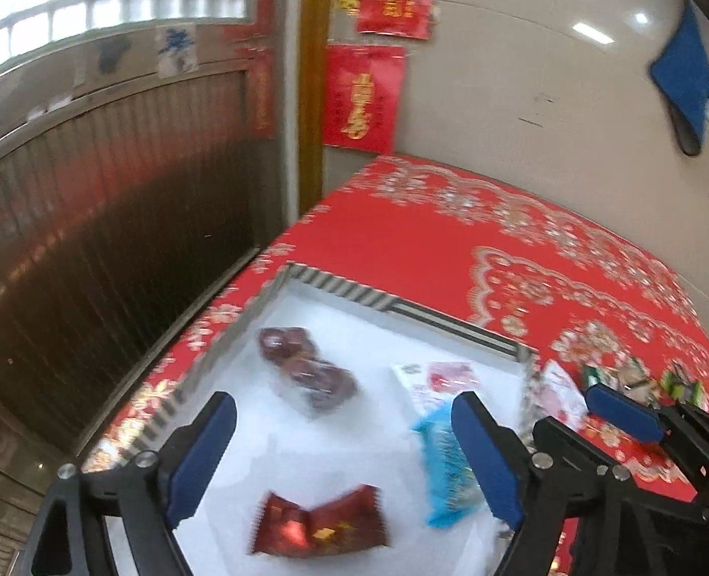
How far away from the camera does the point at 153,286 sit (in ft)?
1.403

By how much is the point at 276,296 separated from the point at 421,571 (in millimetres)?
239

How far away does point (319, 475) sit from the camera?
0.169 meters

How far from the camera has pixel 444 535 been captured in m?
0.142

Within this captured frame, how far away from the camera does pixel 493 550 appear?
131 mm

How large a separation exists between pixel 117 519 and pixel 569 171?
86.6 centimetres

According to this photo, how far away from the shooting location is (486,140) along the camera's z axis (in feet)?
1.895

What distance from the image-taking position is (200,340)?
239mm

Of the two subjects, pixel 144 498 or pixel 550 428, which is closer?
pixel 144 498

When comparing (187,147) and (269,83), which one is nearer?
(187,147)

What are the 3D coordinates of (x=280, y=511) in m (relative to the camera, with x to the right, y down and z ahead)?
(-0.036, 0.111, 0.123)

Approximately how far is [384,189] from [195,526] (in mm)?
494

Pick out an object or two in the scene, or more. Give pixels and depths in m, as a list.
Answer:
- dark red packet (319,529): 0.118 m
- white tray (327,296): 0.271 m
- blue packet (440,468): 0.150 m
- maroon pouch (306,367): 0.187 m
- pink-and-white packet (435,378): 0.208 m
- tabletop (398,235): 0.385 m

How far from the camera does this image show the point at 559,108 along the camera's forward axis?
46.4cm

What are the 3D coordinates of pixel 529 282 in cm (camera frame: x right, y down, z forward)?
(21.8, -1.0, 34.4)

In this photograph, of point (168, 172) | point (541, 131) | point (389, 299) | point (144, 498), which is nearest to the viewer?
point (144, 498)

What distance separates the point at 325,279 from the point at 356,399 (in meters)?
0.104

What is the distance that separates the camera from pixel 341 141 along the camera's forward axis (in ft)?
2.223
